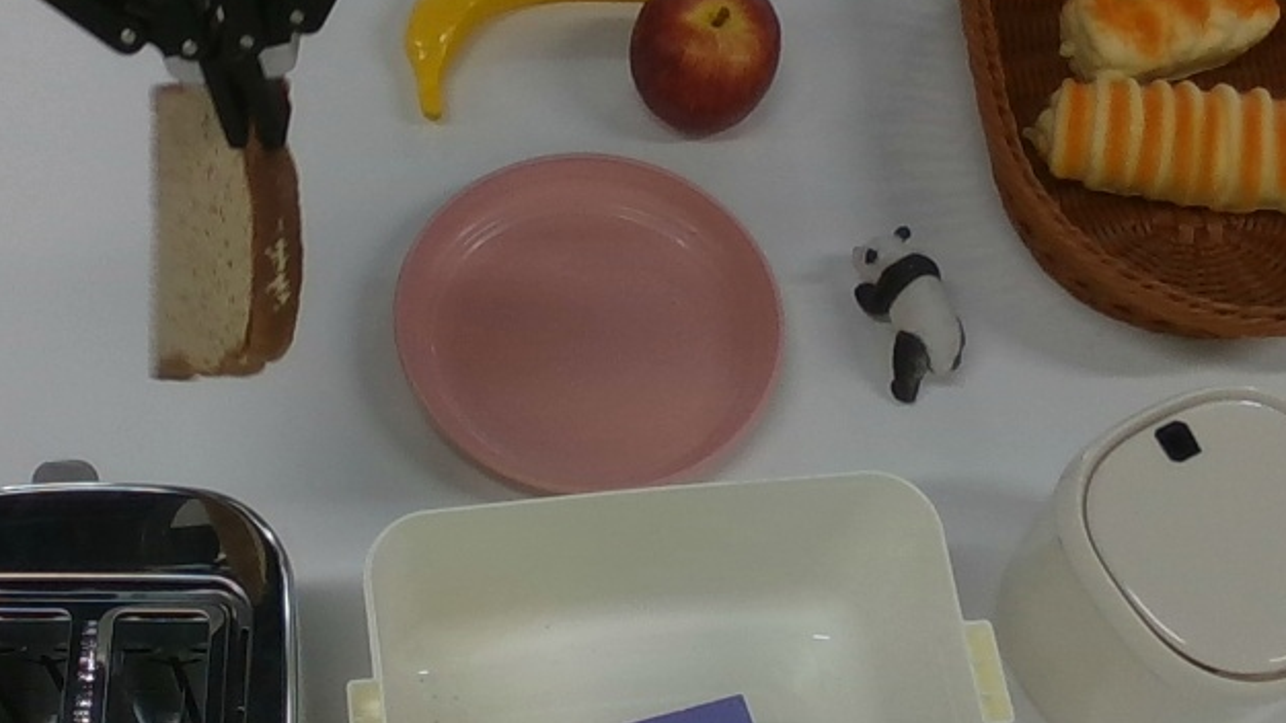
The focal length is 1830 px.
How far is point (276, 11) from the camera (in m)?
0.567
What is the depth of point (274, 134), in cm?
59.9
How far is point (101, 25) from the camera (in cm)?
56.9
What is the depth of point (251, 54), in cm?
57.6
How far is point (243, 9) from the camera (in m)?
0.561
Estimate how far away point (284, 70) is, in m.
0.586
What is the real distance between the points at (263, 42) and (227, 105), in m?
0.030
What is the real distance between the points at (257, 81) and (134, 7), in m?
0.044
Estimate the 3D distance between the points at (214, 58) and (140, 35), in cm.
2.4
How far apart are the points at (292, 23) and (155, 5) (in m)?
0.042
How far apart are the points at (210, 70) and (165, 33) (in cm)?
1.9
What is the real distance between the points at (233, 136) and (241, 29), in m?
0.044
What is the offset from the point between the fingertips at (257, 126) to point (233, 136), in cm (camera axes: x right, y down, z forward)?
-0.7, 0.5, -1.0
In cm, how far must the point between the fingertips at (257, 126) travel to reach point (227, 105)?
2.1
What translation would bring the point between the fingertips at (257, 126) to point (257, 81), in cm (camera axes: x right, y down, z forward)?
0.3, -0.9, -2.7
